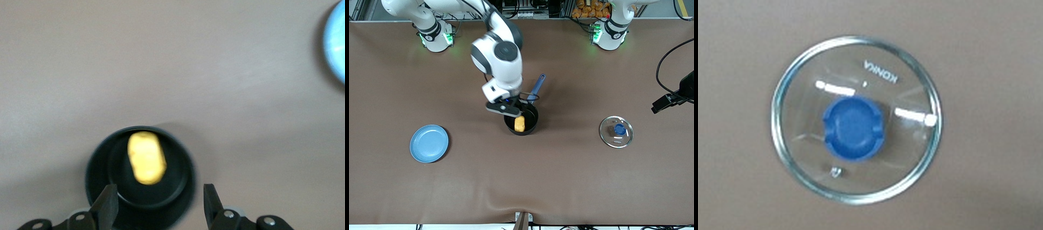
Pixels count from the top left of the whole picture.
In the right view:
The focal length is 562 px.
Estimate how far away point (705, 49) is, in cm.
56.7
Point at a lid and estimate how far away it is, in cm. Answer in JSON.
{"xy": [858, 120], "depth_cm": 52.1}
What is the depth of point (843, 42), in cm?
56.7
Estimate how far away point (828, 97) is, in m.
0.57
